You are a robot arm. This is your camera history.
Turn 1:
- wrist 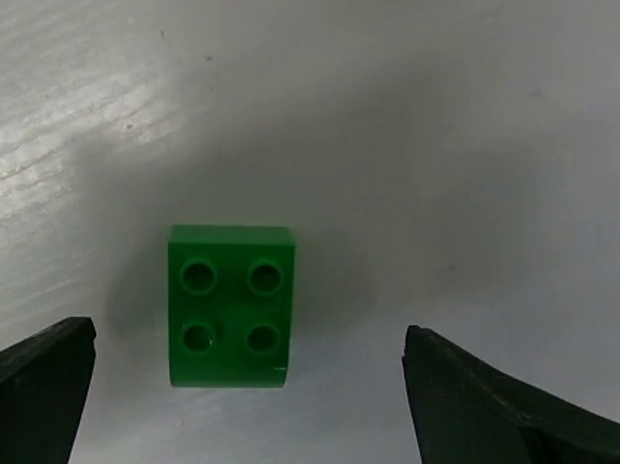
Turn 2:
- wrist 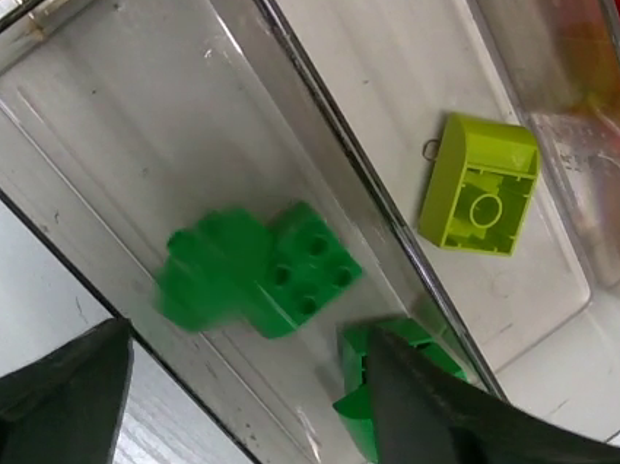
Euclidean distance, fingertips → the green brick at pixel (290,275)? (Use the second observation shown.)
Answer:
2.1 inches
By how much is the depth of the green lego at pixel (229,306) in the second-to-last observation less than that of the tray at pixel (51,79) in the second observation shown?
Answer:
1.5 inches
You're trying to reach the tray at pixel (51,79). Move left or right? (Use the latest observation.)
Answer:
Left
